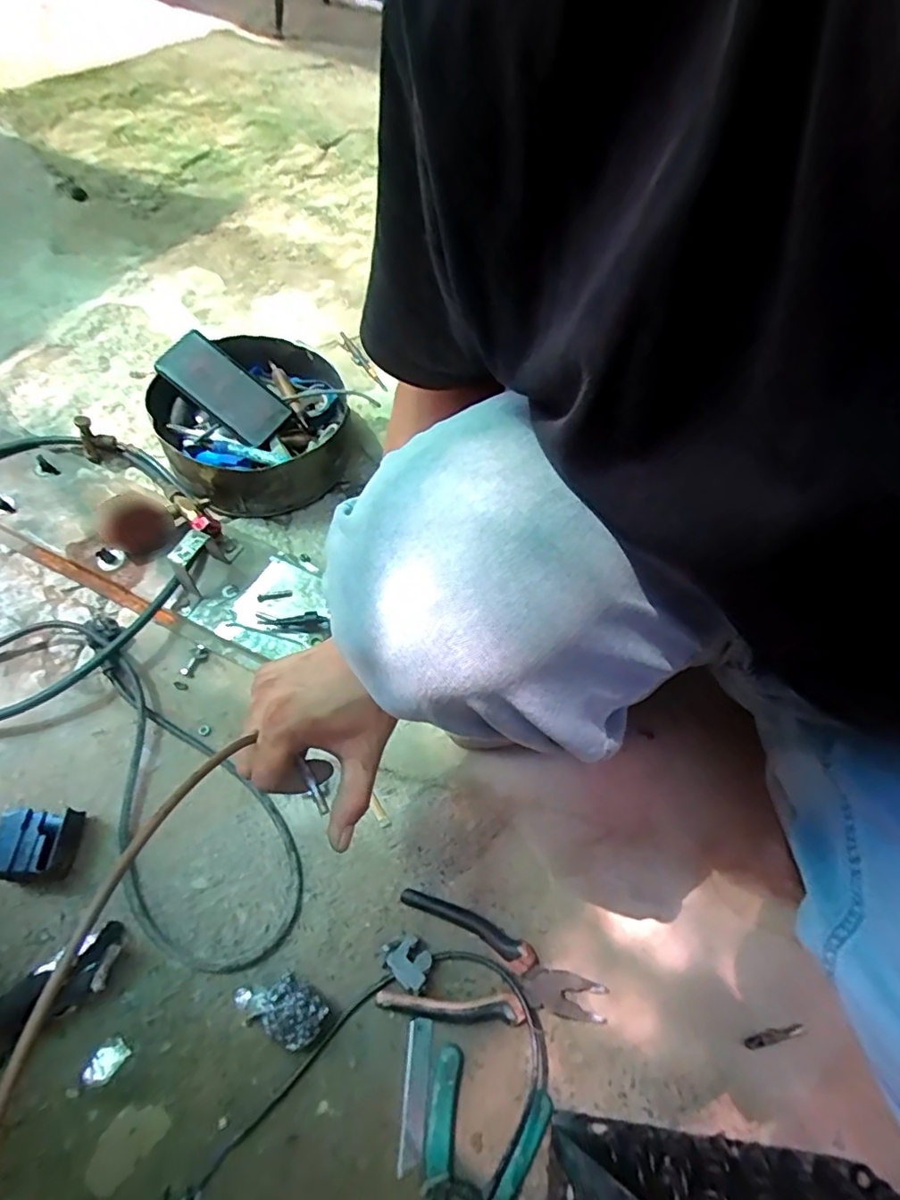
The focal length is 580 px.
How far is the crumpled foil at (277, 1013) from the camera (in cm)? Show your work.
Opposite edges: (240, 988), (312, 1045)
Real span parallel to the image plane ≈ 7.6 cm
Span in the image = √((312 − 240)² + (1045 − 988)²) = 92 px
Distance from the camera = focal length × real span ÷ span in the image = 580 × 7.6 ÷ 92 = 47.9 cm
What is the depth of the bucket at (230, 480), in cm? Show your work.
Opposite edges: (146, 410), (349, 410)
Real span parallel to the image plane ≈ 26.9 cm
Span in the image = 349 − 146 = 203 px
Distance from the camera = focal length × real span ÷ span in the image = 580 × 26.9 ÷ 203 = 76.9 cm
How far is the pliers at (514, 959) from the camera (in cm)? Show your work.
Opposite edges: (402, 893), (603, 1023)
Real span parallel to the image plane ≈ 20.9 cm
Span in the image = √((603 − 402)² + (1023 − 893)²) = 239 px
Distance from the camera = focal length × real span ÷ span in the image = 580 × 20.9 ÷ 239 = 50.7 cm
